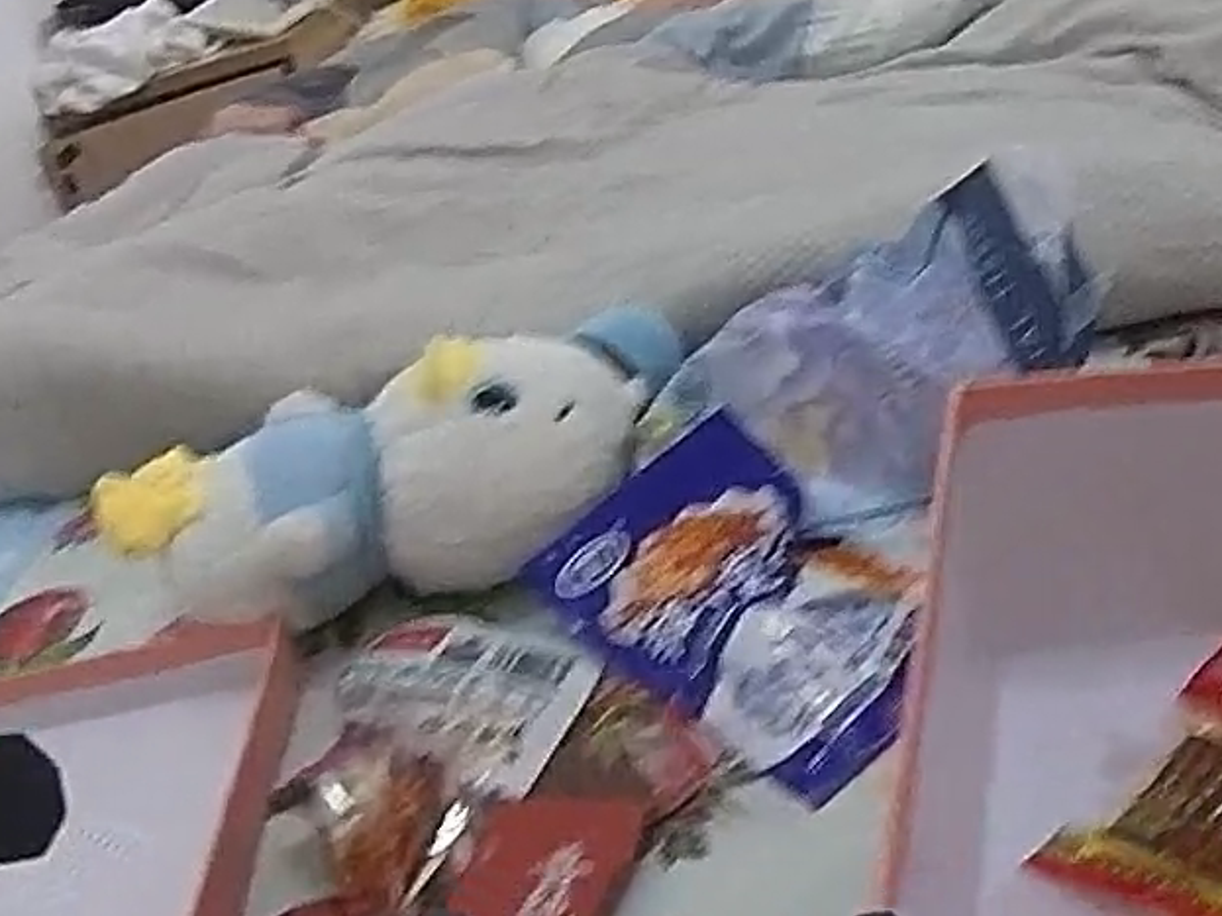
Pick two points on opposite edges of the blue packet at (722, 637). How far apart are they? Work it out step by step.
Actual size ≈ 8.9 cm
Opposite edges: (672, 702), (808, 529)
Size in the image = √((808 − 672)² + (702 − 529)²) = 220 px
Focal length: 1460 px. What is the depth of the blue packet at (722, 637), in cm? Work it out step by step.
Distance = focal length × actual size / size in the image = 1460 × 8.9 / 220 = 59.1 cm
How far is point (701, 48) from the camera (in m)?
1.09
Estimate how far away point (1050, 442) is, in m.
0.49
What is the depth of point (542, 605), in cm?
65.1
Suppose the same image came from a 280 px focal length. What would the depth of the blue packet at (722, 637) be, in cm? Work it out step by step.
Distance = focal length × actual size / size in the image = 280 × 8.9 / 220 = 11.3 cm
